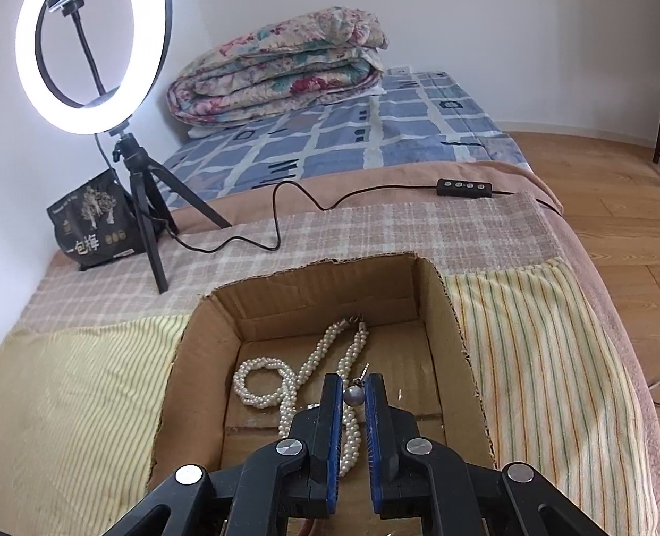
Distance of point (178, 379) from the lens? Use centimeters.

18.7 cm

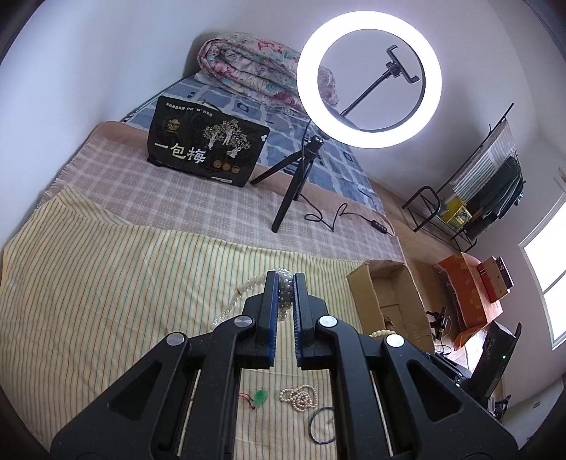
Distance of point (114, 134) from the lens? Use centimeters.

36.1 cm

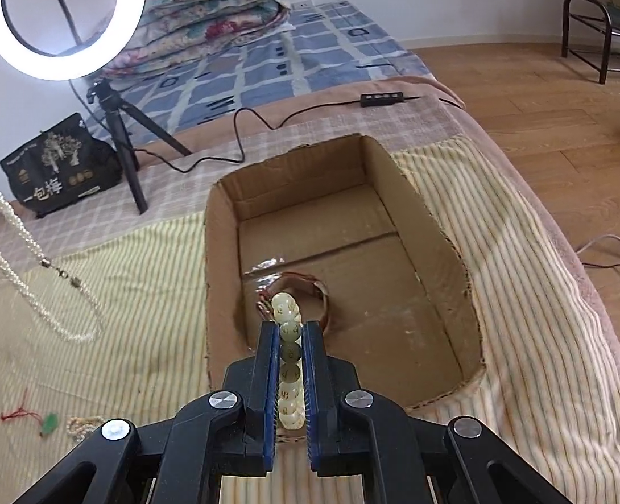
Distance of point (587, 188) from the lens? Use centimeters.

71.1 cm

